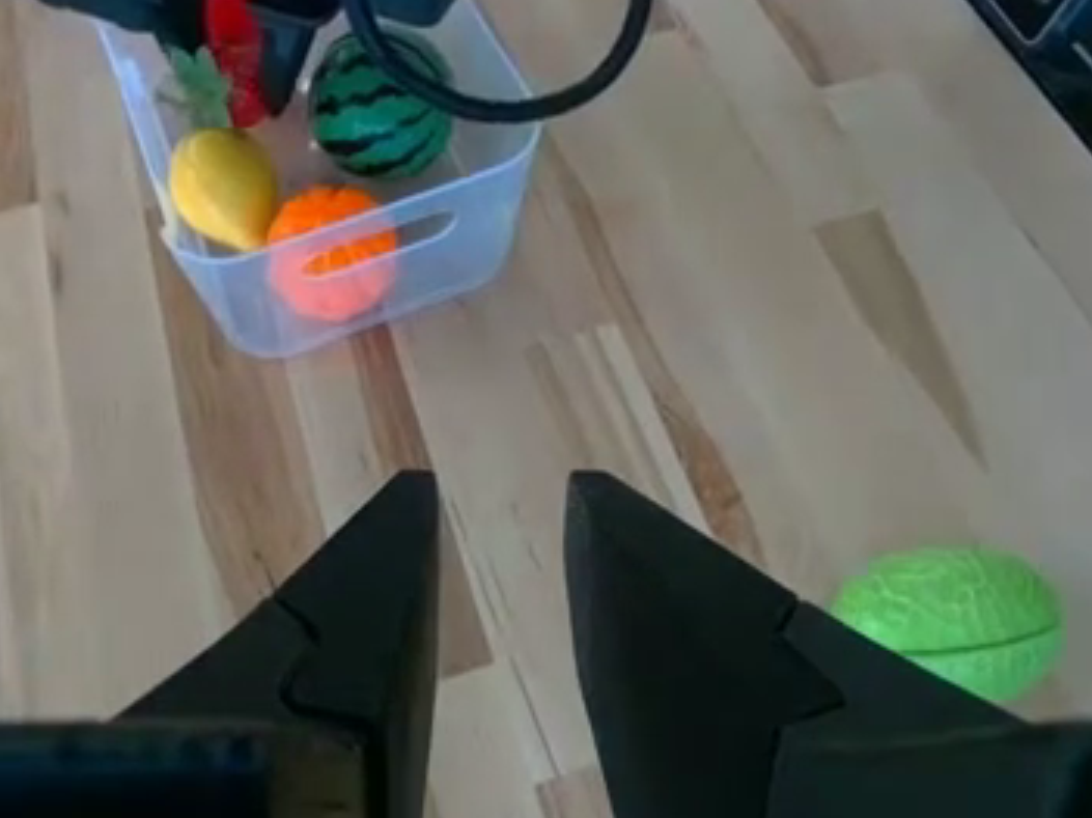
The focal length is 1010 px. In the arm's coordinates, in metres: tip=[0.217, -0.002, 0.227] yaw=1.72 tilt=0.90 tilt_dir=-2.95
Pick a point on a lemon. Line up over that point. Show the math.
Lemon: pixel (222, 172)
Where the gripper would land: (510, 814)
Gap right in the image ≈ -0.101 m
Gap up in the image ≈ 0.220 m
Image right, in the arm's axes = (cos(yaw), sin(yaw)) = (cos(1.72), sin(1.72)) = (-0.149, 0.989)
Image up, in the arm's axes = (-sin(yaw), cos(yaw)) = (-0.989, -0.149)
Move = gap right * image right + gap up * image up = -0.101 * (-0.149, 0.989) + 0.220 * (-0.989, -0.149) = (-0.203, -0.133) m
Target = tip + move = (0.217, -0.002) + (-0.203, -0.133) = (0.014, -0.135) m
Length of the move = sqrt((-0.203)^2 + (-0.133)^2) = 0.243 m
Already lined up (within 0.02 m)? 0.243 >= 0.02, so no
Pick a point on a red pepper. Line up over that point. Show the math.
Red pepper: pixel (228, 17)
Where the gripper would land: (510, 814)
Gap right in the image ≈ -0.084 m
Gap up in the image ≈ 0.228 m
Image right, in the arm's axes = (cos(yaw), sin(yaw)) = (cos(1.72), sin(1.72)) = (-0.149, 0.989)
Image up, in the arm's axes = (-sin(yaw), cos(yaw)) = (-0.989, -0.149)
Move = gap right * image right + gap up * image up = -0.084 * (-0.149, 0.989) + 0.228 * (-0.989, -0.149) = (-0.213, -0.117) m
Target = tip + move = (0.217, -0.002) + (-0.213, -0.117) = (0.004, -0.119) m
Length of the move = sqrt((-0.213)^2 + (-0.117)^2) = 0.243 m
Already lined up (within 0.02 m)? 0.243 >= 0.02, so no
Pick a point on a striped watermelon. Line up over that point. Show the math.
Striped watermelon: pixel (374, 125)
Where the gripper would land: (510, 814)
Gap right in the image ≈ -0.044 m
Gap up in the image ≈ 0.246 m
Image right, in the arm's axes = (cos(yaw), sin(yaw)) = (cos(1.72), sin(1.72)) = (-0.149, 0.989)
Image up, in the arm's axes = (-sin(yaw), cos(yaw)) = (-0.989, -0.149)
Move = gap right * image right + gap up * image up = -0.044 * (-0.149, 0.989) + 0.246 * (-0.989, -0.149) = (-0.237, -0.080) m
Target = tip + move = (0.217, -0.002) + (-0.237, -0.080) = (-0.020, -0.082) m
Length of the move = sqrt((-0.237)^2 + (-0.080)^2) = 0.250 m
Already lined up (within 0.02 m)? 0.250 >= 0.02, so no
